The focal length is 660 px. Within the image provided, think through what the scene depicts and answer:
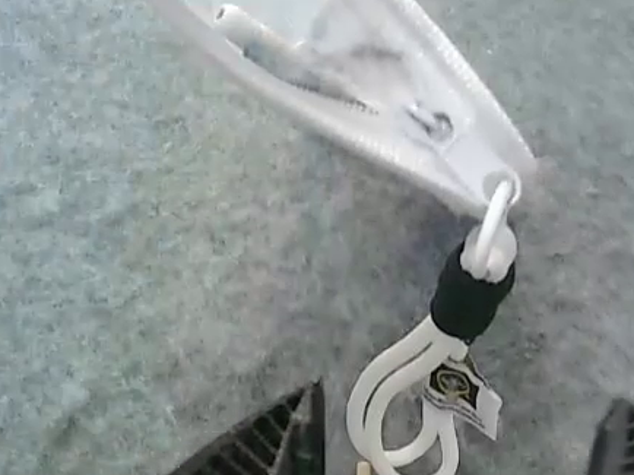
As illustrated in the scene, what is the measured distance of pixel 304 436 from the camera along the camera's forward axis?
114 mm

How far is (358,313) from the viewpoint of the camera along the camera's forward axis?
0.889ft

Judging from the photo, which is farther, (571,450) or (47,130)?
(47,130)

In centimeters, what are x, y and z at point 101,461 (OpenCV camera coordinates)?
(-7.6, 8.0, 24.1)

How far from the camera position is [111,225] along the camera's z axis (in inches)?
11.54

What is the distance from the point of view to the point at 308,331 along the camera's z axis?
26.7cm

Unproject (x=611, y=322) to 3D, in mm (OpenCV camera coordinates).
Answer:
(125, 36, 269)

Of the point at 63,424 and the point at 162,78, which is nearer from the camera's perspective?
the point at 63,424

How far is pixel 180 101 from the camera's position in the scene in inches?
13.14

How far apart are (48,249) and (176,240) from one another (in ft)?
0.166

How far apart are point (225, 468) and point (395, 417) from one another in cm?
15.7

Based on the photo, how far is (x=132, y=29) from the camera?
1.182 feet

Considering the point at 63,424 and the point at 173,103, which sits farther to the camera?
the point at 173,103

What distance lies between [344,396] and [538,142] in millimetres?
168

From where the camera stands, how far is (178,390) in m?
0.254

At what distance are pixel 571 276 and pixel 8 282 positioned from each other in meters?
0.236

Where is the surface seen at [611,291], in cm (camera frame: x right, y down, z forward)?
(12.9, 2.4, 27.8)

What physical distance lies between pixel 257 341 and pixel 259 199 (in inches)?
2.72

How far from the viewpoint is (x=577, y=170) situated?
0.319 m

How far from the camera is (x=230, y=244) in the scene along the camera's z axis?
28.9cm

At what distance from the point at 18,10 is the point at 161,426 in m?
0.240
